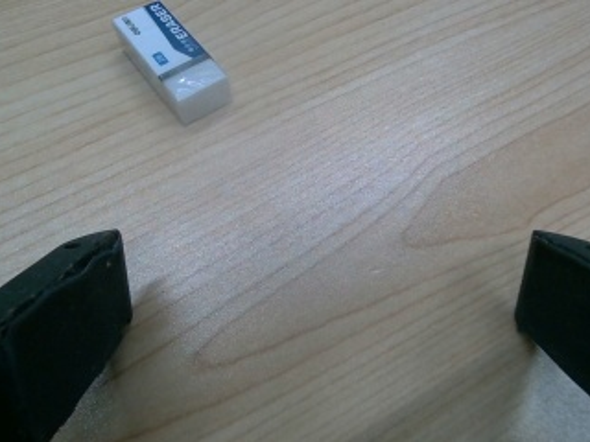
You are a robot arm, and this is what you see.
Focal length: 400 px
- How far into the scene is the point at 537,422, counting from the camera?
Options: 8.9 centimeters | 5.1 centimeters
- 8.9 centimeters
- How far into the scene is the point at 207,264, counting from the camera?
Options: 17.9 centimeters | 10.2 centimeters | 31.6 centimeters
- 10.2 centimeters
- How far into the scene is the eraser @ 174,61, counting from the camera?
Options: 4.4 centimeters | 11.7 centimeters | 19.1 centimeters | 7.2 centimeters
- 11.7 centimeters
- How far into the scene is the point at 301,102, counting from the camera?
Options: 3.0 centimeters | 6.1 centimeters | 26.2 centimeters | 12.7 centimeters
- 12.7 centimeters
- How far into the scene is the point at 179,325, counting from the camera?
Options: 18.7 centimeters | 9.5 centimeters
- 9.5 centimeters
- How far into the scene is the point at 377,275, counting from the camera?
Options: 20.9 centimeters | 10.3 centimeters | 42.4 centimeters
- 10.3 centimeters
